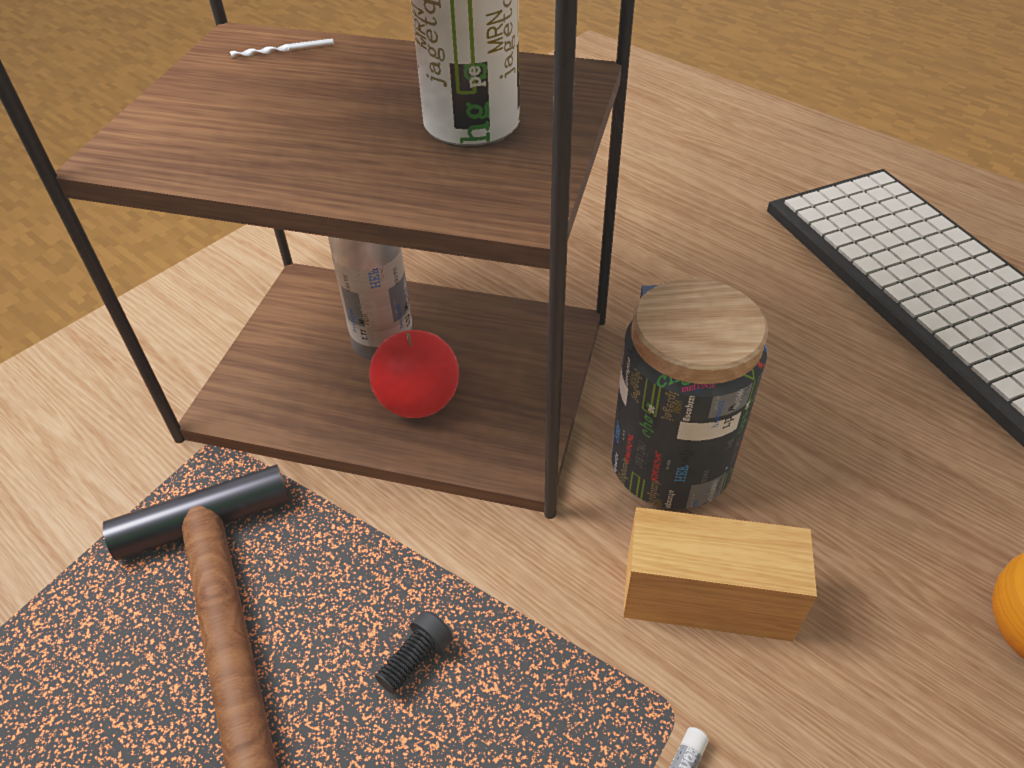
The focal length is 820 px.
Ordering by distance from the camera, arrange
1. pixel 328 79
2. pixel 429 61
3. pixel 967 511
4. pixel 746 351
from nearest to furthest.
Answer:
pixel 429 61, pixel 746 351, pixel 328 79, pixel 967 511

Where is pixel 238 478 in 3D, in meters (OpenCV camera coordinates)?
(-0.178, 0.061, 0.535)

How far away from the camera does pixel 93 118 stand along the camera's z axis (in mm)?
2579

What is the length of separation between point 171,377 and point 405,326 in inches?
7.35

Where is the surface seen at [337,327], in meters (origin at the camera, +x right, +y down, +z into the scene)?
(-0.138, -0.045, 0.649)

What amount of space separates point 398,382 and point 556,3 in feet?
0.974

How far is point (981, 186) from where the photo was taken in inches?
30.88

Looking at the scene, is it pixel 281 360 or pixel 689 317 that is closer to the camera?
pixel 689 317

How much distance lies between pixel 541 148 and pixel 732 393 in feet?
0.558

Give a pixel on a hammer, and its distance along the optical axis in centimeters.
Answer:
(214, 596), 47.7 centimeters

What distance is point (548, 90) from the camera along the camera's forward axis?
0.483 meters

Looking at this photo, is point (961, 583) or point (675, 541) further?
point (961, 583)

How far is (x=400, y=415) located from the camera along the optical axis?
567mm

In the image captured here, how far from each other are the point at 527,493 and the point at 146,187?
28.7 cm

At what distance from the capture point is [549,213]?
0.401m

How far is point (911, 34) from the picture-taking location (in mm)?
2878

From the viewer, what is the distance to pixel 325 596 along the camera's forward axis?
0.504m

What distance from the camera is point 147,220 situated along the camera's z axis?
2211mm
